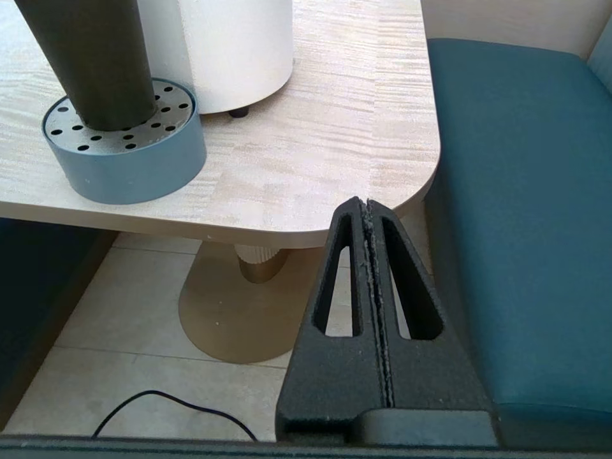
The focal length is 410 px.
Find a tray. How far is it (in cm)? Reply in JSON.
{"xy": [126, 162], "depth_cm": 30.3}
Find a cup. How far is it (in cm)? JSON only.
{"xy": [88, 58], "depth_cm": 27.7}
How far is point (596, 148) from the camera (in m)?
0.927
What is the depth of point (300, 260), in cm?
121.3
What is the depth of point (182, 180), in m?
0.345
